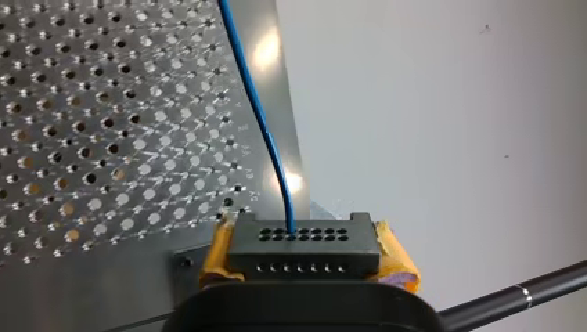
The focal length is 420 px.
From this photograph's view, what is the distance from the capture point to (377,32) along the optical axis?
1023mm

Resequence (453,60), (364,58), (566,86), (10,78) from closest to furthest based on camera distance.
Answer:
1. (10,78)
2. (364,58)
3. (453,60)
4. (566,86)

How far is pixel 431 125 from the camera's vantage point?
1.083 metres

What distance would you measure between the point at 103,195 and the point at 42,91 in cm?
8.8

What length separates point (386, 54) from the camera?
3.388ft

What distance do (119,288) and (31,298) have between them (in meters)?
0.061

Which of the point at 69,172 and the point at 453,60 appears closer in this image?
the point at 69,172

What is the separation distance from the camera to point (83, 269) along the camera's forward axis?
32.0cm

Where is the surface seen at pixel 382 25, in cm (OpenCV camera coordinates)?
(21.5, -37.5, 102.9)

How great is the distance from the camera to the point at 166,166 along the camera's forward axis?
33.8 centimetres

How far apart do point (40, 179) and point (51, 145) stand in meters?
0.026

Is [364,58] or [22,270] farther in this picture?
[364,58]

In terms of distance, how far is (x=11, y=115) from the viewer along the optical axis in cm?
30.4

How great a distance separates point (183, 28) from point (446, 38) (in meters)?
0.937

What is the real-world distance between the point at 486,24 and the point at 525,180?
1.482 ft

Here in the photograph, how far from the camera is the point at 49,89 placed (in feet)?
1.021

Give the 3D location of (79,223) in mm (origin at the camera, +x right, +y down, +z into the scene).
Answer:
(-164, 35, 318)

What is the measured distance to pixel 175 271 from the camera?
338 millimetres

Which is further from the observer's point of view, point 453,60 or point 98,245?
point 453,60

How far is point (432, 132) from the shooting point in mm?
1084

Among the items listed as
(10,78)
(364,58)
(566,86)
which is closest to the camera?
(10,78)

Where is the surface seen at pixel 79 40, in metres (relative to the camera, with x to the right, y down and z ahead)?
(-0.163, -0.104, 0.317)

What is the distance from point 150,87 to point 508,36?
1.144 meters
